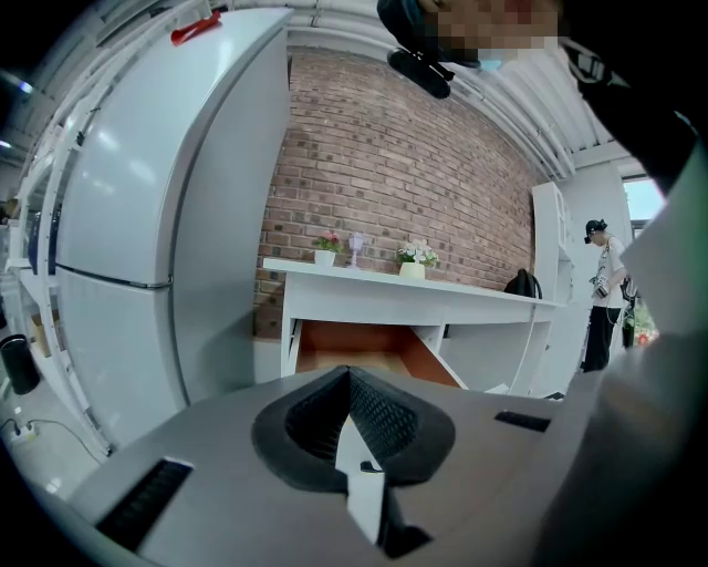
<question>I'd like to know which is nearer the camera: pixel (x=435, y=286) or pixel (x=469, y=227).</question>
<answer>pixel (x=435, y=286)</answer>
<question>Which of pixel (x=222, y=209) or pixel (x=368, y=158) is the shorter distance from the camera?</question>
<answer>pixel (x=222, y=209)</answer>
<question>What distance is pixel (x=459, y=374) from the camera at, in centimeters? Digits only.</question>
<answer>77.5</answer>
<question>Give the depth of pixel (x=252, y=215) relative to the camera. [centimeters] Digits only.</question>
<answer>55.6</answer>
<question>How far is it from pixel (x=252, y=215) over to pixel (x=222, y=209), in centimeters? Digits only.</question>
<answer>22.6</answer>
<question>Pixel (x=475, y=248) is less than 50 cm from camera, true? Yes or no?</question>
<answer>No</answer>
